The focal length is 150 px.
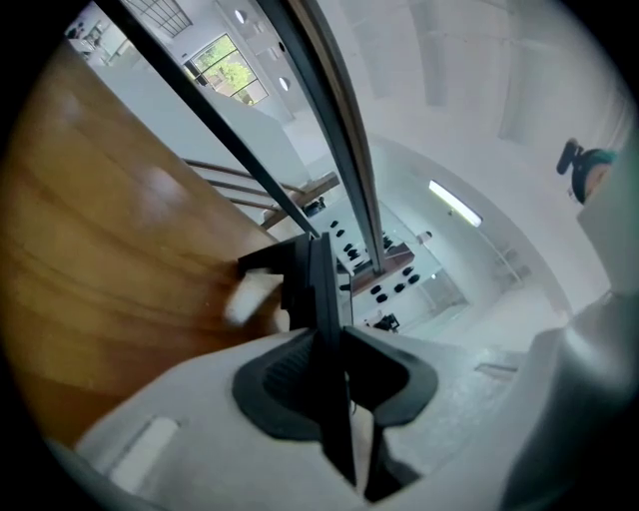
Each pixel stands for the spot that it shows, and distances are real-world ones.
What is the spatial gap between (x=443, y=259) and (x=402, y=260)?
2488 mm

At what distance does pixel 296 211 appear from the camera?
0.40 m

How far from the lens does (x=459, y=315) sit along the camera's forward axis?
230.6cm

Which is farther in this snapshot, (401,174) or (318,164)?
(401,174)

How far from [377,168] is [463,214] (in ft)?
7.53

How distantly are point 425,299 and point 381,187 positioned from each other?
4.77 m

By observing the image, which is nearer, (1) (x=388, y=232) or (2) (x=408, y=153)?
(2) (x=408, y=153)

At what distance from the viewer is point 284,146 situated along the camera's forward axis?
1.50m

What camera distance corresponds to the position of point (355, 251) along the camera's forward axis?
3757 mm

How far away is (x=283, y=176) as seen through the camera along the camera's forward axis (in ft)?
5.79

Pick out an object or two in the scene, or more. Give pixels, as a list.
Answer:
- black handset (321, 290)

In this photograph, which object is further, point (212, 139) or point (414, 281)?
point (414, 281)

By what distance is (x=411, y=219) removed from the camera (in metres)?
3.37

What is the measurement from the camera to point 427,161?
4.785ft

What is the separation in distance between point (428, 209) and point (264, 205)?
11.972 feet

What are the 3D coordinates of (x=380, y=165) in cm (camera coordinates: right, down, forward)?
(139.4, -228.5, 340.8)

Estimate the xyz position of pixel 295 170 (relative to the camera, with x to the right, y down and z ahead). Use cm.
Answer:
(-40.8, -110.2, 179.8)

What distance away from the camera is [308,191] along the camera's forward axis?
1973 millimetres
